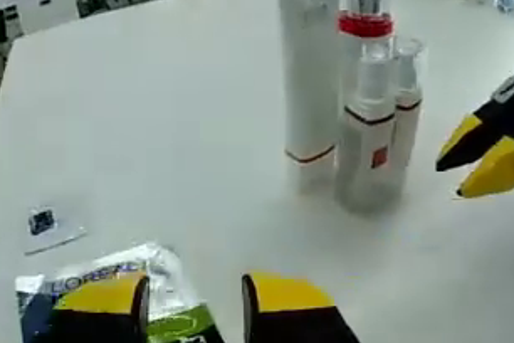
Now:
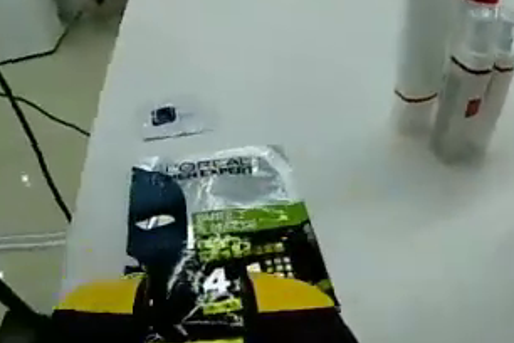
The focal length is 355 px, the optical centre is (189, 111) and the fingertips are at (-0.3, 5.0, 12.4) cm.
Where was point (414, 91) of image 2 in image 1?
[307, 150]
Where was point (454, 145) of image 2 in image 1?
[362, 191]
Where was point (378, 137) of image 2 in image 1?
[278, 202]
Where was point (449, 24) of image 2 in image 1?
[338, 69]
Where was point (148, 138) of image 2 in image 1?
[29, 252]
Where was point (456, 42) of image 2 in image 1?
[348, 91]
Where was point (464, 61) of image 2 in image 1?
[360, 112]
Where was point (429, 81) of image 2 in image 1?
[323, 134]
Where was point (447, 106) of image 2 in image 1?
[349, 157]
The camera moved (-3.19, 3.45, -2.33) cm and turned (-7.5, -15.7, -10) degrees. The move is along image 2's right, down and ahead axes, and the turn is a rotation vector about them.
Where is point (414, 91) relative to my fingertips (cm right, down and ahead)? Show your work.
Same point in image 1: (307, 150)
Lens distortion: too large to triangulate
Depth by eye ≈ 24.5 cm
Right of the camera ≈ 18.2 cm
Down from the camera ≈ -1.6 cm
Offset = (right, down, depth) - fingertips = (18.2, -1.6, 24.5) - (-0.3, 5.0, 12.4) = (18.5, -6.6, 12.1) cm
Would the fingertips close on that exact spot? no
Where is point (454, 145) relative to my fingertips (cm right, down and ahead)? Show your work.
Same point in image 1: (362, 191)
Lens distortion: too large to triangulate
Depth by eye ≈ 21.9 cm
Right of the camera ≈ 20.7 cm
Down from the camera ≈ 2.6 cm
Offset = (right, down, depth) - fingertips = (20.7, 2.6, 21.9) - (-0.3, 5.0, 12.4) = (21.0, -2.4, 9.5) cm
Would the fingertips close on that exact spot? no
